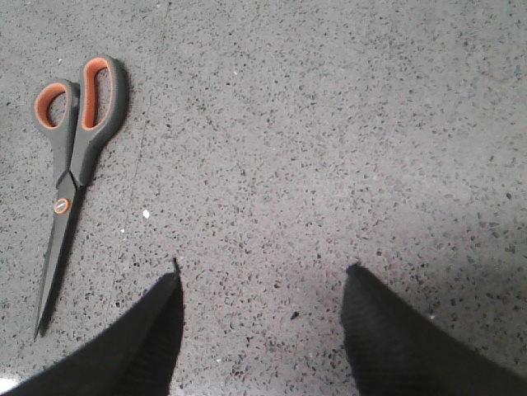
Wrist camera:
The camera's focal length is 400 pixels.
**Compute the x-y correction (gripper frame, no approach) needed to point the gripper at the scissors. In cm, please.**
Getting the TCP in line with the scissors takes 13.1 centimetres to the left and 0.4 centimetres up.

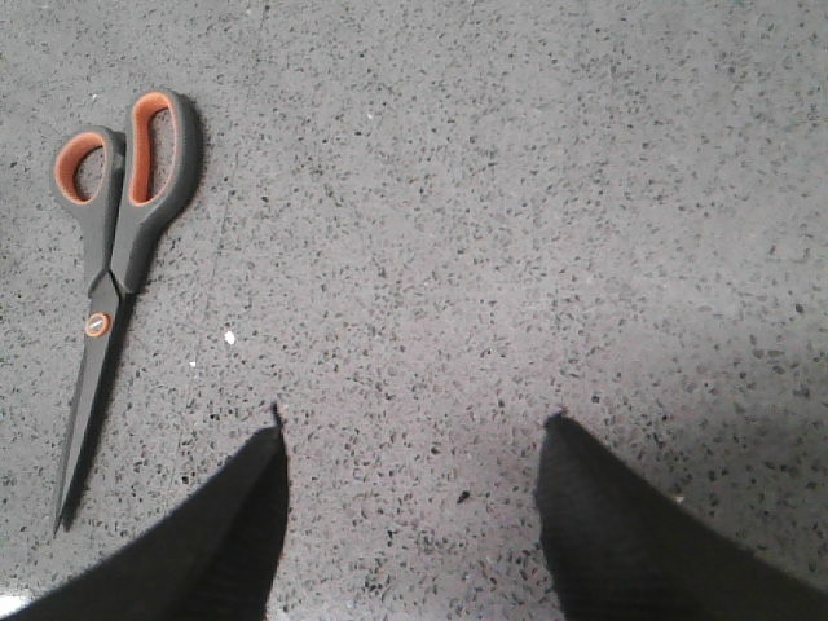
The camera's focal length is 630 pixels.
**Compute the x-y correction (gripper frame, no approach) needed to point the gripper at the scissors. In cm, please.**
Getting the TCP in line with the scissors takes 13.1 centimetres to the left and 0.3 centimetres up.

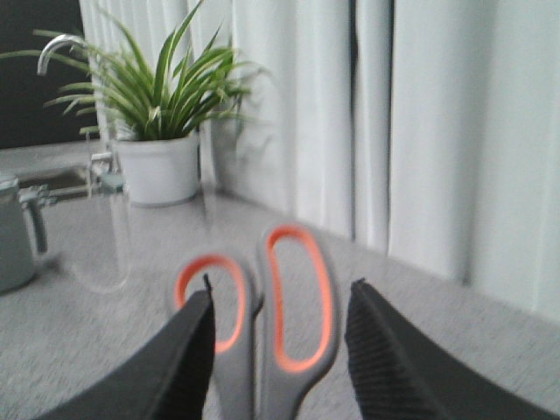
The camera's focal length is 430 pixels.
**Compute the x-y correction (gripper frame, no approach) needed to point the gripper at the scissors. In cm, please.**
Getting the TCP in line with the scissors takes 0.1 centimetres to the right and 3.0 centimetres down.

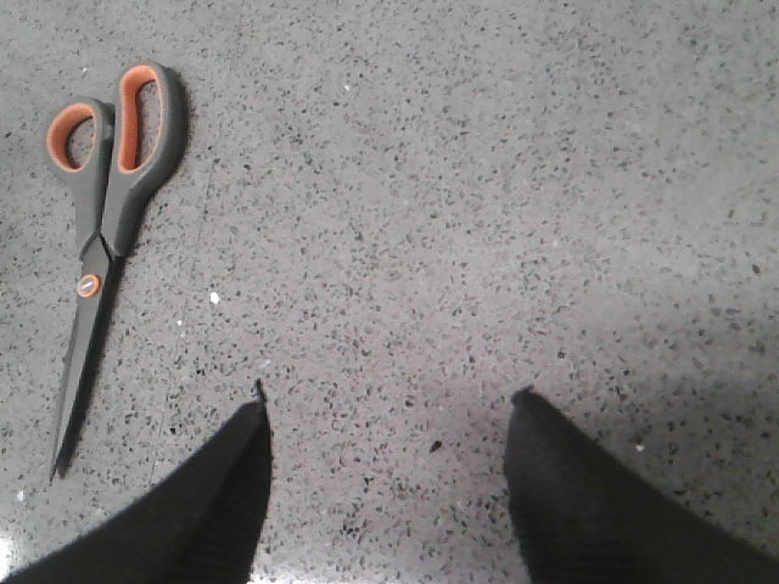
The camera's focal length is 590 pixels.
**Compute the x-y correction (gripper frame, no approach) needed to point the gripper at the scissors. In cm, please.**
Getting the TCP in line with the scissors takes 12.9 centimetres to the left and 1.3 centimetres up.

